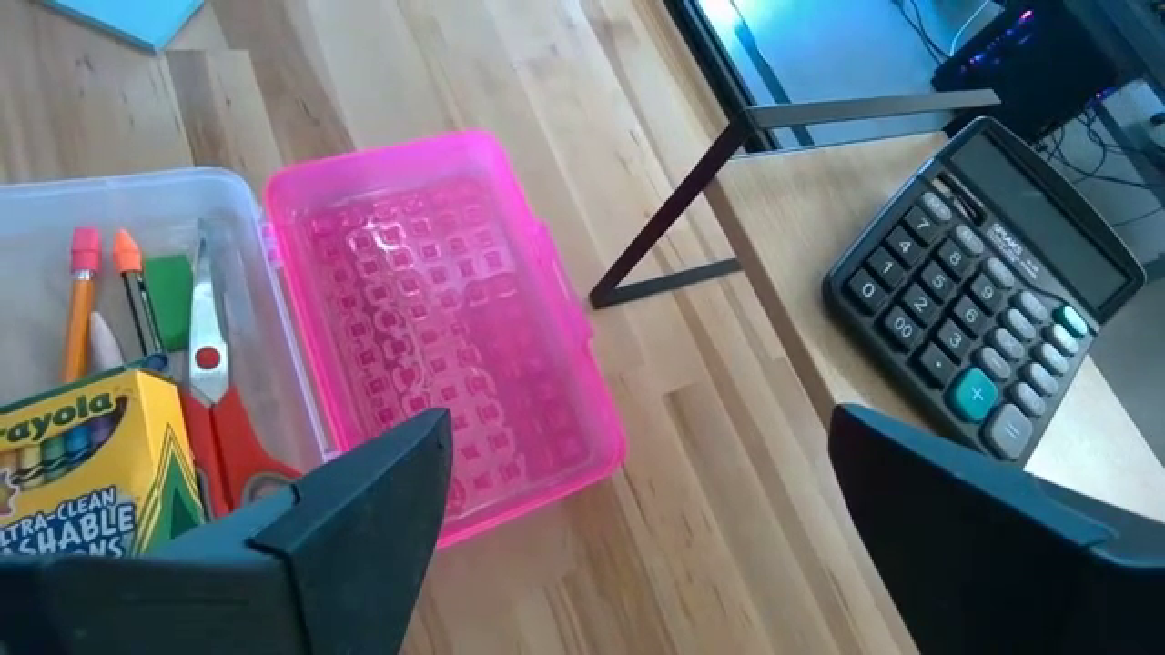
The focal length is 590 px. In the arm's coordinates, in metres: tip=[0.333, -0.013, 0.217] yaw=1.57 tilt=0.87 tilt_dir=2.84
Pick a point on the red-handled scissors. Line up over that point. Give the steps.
Red-handled scissors: pixel (241, 472)
Going straight down, the gripper lands at: (459, 550)
Error right in the picture ≈ -0.106 m
Error up in the picture ≈ 0.028 m
Picture right, in the arm's axes = (cos(yaw), sin(yaw)) = (cos(1.57), sin(1.57)) = (0.001, 1.000)
Picture up, in the arm's axes = (-sin(yaw), cos(yaw)) = (-1.000, 0.001)
Move = error right × picture right + error up × picture up = -0.106 × (0.001, 1.000) + 0.028 × (-1.000, 0.001) = (-0.028, -0.106) m
Target = tip + move = (0.333, -0.013) + (-0.028, -0.106) = (0.305, -0.119) m
Length of the move = √((-0.028)² + (-0.106)²) = 0.110 m
Lined up before the move (within 0.02 m)? 0.110 ≥ 0.02, so no
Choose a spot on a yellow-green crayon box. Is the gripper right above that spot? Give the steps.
Yellow-green crayon box: pixel (99, 484)
Going straight down, the gripper lands at: (459, 550)
Error right in the picture ≈ -0.142 m
Error up in the picture ≈ 0.011 m
Picture right, in the arm's axes = (cos(yaw), sin(yaw)) = (cos(1.57), sin(1.57)) = (0.001, 1.000)
Picture up, in the arm's axes = (-sin(yaw), cos(yaw)) = (-1.000, 0.001)
Move = error right × picture right + error up × picture up = -0.142 × (0.001, 1.000) + 0.011 × (-1.000, 0.001) = (-0.011, -0.142) m
Target = tip + move = (0.333, -0.013) + (-0.011, -0.142) = (0.322, -0.155) m
Length of the move = √((-0.011)² + (-0.142)²) = 0.142 m
Lined up (within 0.02 m)? 0.142 ≥ 0.02, so no
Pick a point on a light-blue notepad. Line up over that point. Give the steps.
Light-blue notepad: pixel (139, 28)
Going straight down, the gripper lands at: (459, 550)
Error right in the picture ≈ -0.219 m
Error up in the picture ≈ 0.277 m
Picture right, in the arm's axes = (cos(yaw), sin(yaw)) = (cos(1.57), sin(1.57)) = (0.001, 1.000)
Picture up, in the arm's axes = (-sin(yaw), cos(yaw)) = (-1.000, 0.001)
Move = error right × picture right + error up × picture up = -0.219 × (0.001, 1.000) + 0.277 × (-1.000, 0.001) = (-0.277, -0.219) m
Target = tip + move = (0.333, -0.013) + (-0.277, -0.219) = (0.056, -0.232) m
Length of the move = √((-0.277)² + (-0.219)²) = 0.353 m
Lined up before the move (within 0.02 m)? 0.353 ≥ 0.02, so no
